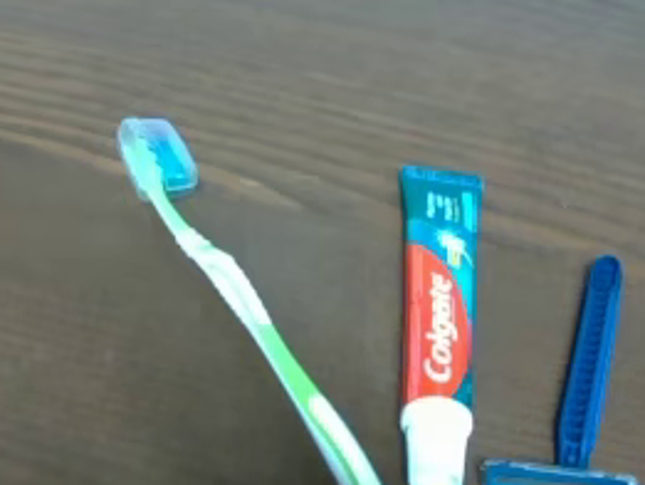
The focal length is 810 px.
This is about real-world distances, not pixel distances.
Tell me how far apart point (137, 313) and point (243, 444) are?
6.2 cm

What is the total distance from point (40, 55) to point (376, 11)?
17.7 cm

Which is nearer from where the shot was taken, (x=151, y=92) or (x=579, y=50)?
(x=151, y=92)

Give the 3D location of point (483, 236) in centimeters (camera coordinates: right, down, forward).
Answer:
(6.4, -0.2, 32.6)

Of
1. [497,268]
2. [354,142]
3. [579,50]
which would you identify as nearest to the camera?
[497,268]

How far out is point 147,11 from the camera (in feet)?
1.334

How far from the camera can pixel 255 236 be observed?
309 mm

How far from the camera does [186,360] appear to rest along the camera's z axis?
10.45 inches

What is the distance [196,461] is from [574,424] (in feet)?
0.399

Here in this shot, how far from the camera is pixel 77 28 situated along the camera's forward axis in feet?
1.274

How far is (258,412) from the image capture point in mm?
255

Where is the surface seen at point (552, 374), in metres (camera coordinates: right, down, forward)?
(0.079, 0.046, 0.282)

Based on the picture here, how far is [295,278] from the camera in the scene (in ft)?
0.973

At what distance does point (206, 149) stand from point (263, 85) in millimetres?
54

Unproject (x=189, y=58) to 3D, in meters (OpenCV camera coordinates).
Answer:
(-0.064, -0.088, 0.384)

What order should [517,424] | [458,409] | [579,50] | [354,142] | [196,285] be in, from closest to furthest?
[458,409] → [517,424] → [196,285] → [354,142] → [579,50]

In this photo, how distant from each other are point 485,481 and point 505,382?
0.043 metres

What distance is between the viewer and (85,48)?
0.378m

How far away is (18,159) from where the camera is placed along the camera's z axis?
320 millimetres

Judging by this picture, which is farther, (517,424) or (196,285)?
(196,285)

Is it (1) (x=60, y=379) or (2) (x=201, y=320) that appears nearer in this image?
(1) (x=60, y=379)

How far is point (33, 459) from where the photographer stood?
0.234 metres

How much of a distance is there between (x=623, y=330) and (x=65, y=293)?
0.203m
